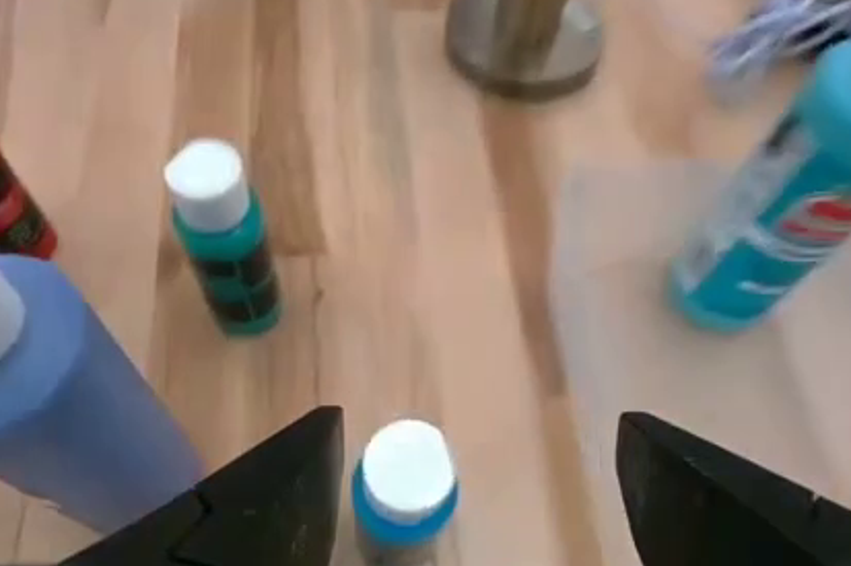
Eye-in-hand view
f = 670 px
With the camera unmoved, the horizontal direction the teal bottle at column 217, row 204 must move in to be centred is right.
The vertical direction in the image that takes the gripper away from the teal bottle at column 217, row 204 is down.
